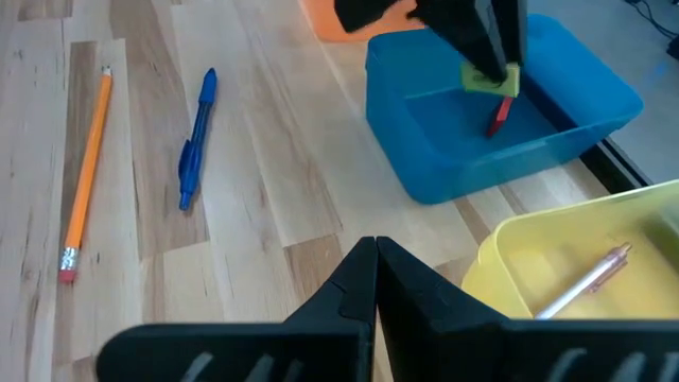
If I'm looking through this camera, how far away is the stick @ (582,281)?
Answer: ~9 inches
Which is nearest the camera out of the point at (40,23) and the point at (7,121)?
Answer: The point at (7,121)
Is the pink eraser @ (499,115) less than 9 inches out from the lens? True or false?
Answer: False
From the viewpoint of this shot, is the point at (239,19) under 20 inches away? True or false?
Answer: True
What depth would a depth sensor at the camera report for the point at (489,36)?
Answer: ~7 inches
